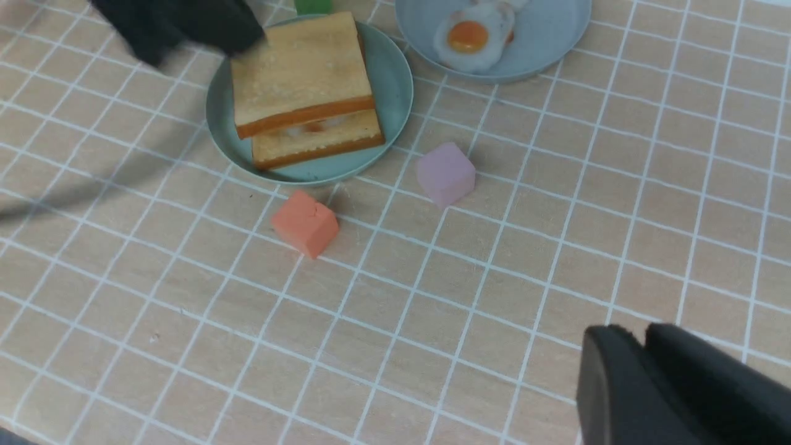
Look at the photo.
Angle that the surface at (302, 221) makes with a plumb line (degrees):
85 degrees
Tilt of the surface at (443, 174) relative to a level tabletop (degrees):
4 degrees
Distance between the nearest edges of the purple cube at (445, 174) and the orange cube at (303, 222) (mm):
73mm
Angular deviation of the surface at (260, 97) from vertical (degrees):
85 degrees
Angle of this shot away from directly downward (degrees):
27 degrees
